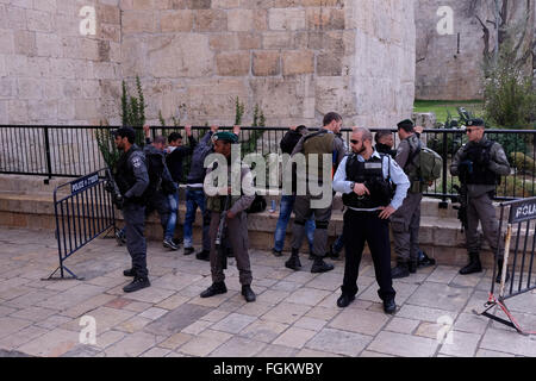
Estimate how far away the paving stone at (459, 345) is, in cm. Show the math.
Edge pixels: (438, 355), (480, 335)
Actual size ≈ 40.1 cm
Size in pixels = √((480 - 438)² + (355 - 335)²) = 47 px
Focal length ≈ 570 px
Depth = focal length · actual size / size in pixels = 570 · 40.1 / 47 = 486.3 cm
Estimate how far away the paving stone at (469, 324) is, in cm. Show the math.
Edge pixels: (455, 319), (487, 326)
Actual size ≈ 30.7 cm
Size in pixels = √((487 - 455)² + (326 - 319)²) = 33 px
Depth = focal length · actual size / size in pixels = 570 · 30.7 / 33 = 530.3 cm
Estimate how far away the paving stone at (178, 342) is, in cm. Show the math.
Edge pixels: (164, 347), (189, 334)
Actual size ≈ 25.6 cm
Size in pixels = √((189 - 164)² + (347 - 334)²) = 28 px
Depth = focal length · actual size / size in pixels = 570 · 25.6 / 28 = 521.1 cm
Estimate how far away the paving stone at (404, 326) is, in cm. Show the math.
Edge pixels: (388, 323), (416, 327)
Actual size ≈ 26.4 cm
Size in pixels = √((416 - 388)² + (327 - 323)²) = 28 px
Depth = focal length · actual size / size in pixels = 570 · 26.4 / 28 = 537.4 cm
